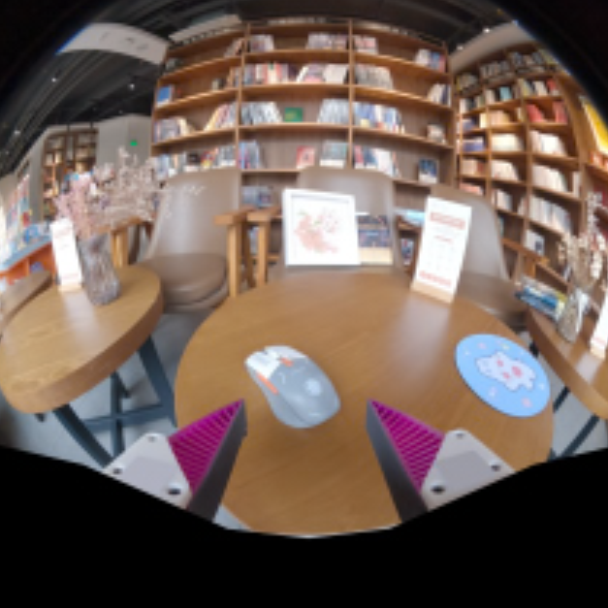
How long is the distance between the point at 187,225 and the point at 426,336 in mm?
1102

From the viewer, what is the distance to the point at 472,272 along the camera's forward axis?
40.64 inches

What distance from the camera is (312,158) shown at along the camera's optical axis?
1864 millimetres

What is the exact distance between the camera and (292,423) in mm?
238

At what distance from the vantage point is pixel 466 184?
2952 mm

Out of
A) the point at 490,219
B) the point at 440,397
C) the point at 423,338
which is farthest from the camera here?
the point at 490,219

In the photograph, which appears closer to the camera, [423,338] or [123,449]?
[423,338]

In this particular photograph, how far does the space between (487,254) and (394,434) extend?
1.319m

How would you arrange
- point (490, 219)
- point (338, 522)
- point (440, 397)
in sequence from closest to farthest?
point (338, 522)
point (440, 397)
point (490, 219)

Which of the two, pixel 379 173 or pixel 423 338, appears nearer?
pixel 423 338

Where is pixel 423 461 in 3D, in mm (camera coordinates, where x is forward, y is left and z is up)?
(79, -48, -63)

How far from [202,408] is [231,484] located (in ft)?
0.321

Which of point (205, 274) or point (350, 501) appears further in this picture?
point (205, 274)

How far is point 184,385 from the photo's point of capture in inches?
10.83

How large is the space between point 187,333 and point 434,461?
141.1cm

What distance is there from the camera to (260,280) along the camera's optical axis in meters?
0.947

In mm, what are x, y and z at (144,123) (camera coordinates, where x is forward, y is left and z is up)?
(3757, 3740, 4199)

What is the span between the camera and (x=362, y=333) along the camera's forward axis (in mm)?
391

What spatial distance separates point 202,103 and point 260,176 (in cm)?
93.0

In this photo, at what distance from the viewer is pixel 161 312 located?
0.492 m

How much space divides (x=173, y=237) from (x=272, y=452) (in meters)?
1.150

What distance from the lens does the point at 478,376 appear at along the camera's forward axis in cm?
29.0

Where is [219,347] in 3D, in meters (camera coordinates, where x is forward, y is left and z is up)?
(0.344, 0.120, -0.061)
